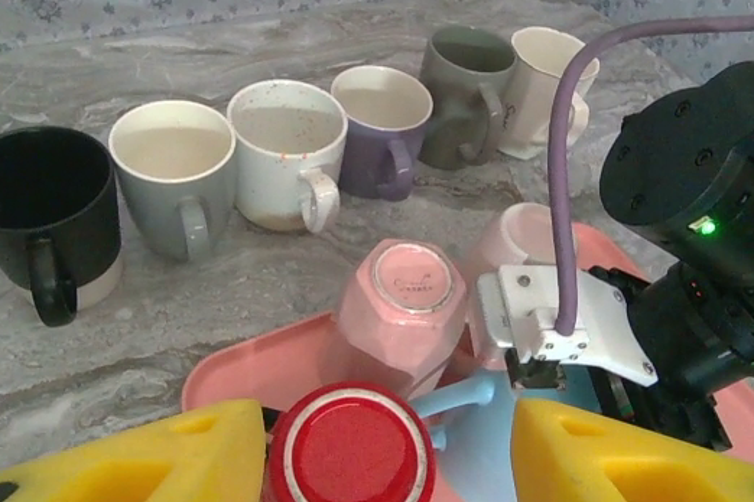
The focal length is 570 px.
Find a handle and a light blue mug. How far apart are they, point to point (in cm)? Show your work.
Handle: at (52, 287), depth: about 31.1 cm
Light blue mug: at (470, 439), depth: about 31.8 cm
Difference across the image: about 24.7 cm
Depth difference = 31.8 - 31.1 = 0.7 cm
Distance = sqrt(difference across the image^2 + depth difference^2) = sqrt(24.7^2 + 0.7^2) = 24.7 cm
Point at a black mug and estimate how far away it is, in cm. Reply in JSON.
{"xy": [33, 191], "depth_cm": 37.3}
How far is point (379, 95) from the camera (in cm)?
50.5
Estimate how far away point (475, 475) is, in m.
0.33
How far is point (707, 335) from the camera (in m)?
0.23
